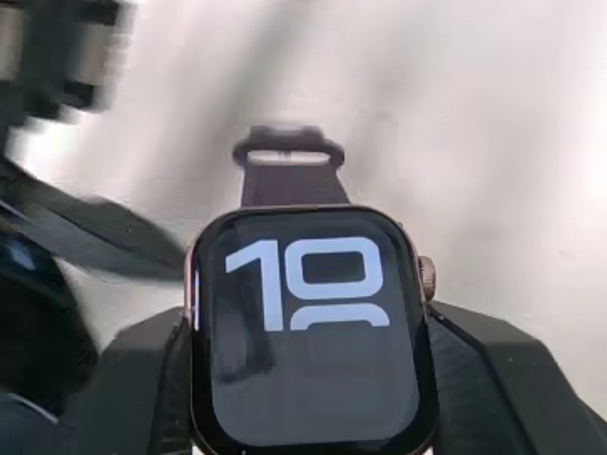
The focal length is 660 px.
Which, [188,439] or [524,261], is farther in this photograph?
[524,261]

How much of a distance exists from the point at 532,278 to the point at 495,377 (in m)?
0.108

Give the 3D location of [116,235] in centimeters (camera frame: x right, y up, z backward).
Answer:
(-5.1, -0.2, -17.4)

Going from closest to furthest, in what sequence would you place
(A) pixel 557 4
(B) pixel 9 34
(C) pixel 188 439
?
(C) pixel 188 439, (B) pixel 9 34, (A) pixel 557 4

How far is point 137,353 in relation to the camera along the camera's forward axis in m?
0.081

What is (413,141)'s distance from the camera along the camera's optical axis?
22.4cm

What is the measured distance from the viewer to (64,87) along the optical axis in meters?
0.176

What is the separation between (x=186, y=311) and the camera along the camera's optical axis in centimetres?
9.7

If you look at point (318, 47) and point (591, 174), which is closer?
point (591, 174)

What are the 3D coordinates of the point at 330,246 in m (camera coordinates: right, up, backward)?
(0.004, -0.003, -0.100)

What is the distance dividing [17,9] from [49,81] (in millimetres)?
21

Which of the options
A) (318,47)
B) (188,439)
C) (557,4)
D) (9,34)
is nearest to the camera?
(188,439)

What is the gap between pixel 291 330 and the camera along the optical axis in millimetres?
93

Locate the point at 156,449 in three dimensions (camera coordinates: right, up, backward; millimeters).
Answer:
(-15, -22, -62)

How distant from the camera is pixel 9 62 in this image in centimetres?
16.0

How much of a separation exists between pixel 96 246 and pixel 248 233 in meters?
0.087

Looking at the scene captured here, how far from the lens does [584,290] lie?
163 mm

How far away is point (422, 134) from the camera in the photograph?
0.730 feet

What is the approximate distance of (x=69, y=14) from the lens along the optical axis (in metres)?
0.167

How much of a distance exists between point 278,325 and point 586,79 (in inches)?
5.10

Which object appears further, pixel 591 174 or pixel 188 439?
pixel 591 174

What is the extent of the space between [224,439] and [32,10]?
0.125m
